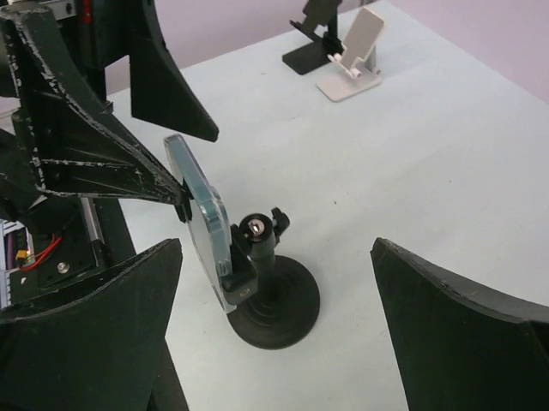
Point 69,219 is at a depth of eighteen inches.
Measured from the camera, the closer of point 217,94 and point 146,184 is point 146,184.
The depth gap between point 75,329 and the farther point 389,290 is two inches.
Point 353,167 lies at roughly twenty inches from the camera.
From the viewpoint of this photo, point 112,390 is four inches away.
